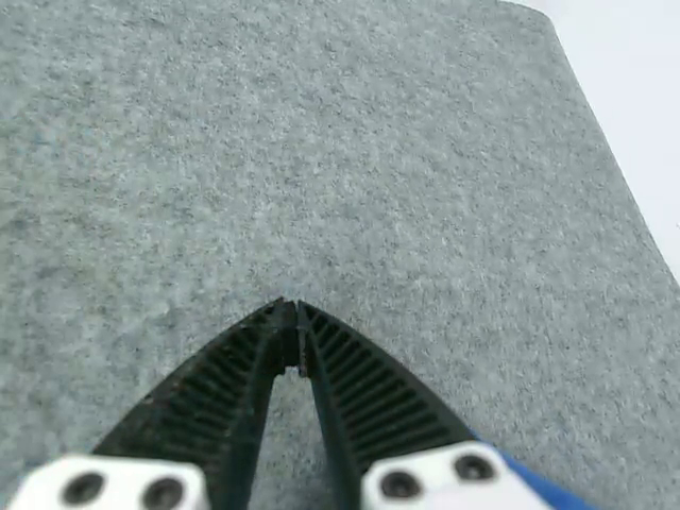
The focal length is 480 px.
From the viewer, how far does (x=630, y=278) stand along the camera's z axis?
1.031 ft

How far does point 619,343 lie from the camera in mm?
280

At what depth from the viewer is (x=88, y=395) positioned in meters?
0.157

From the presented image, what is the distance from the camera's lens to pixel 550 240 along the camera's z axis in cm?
29.8

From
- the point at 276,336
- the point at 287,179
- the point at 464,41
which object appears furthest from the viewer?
the point at 464,41

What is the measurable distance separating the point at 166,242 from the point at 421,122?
0.583 ft

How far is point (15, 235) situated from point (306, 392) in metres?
0.120

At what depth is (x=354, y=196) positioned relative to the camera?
0.815 feet

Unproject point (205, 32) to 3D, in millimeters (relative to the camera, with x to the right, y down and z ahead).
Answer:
(-68, -114, 257)

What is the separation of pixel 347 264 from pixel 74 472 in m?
0.162

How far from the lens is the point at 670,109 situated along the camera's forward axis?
0.369 m

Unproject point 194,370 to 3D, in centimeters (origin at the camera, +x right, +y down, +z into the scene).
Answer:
(-2.9, 2.5, 10.1)

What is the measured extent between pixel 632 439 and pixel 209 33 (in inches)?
12.08

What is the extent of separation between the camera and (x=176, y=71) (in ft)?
0.775

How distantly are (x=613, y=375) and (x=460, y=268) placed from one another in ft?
0.346

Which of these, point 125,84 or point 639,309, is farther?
point 639,309

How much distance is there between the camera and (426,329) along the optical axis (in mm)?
227

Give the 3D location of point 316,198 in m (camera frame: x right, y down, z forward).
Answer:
(-0.008, -0.025, 0.237)

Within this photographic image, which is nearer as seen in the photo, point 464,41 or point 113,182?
point 113,182

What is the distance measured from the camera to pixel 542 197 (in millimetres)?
315

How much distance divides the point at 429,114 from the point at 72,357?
240 mm

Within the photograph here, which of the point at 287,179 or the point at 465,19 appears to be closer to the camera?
the point at 287,179

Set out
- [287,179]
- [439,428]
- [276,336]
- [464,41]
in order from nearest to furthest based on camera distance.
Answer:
[439,428], [276,336], [287,179], [464,41]
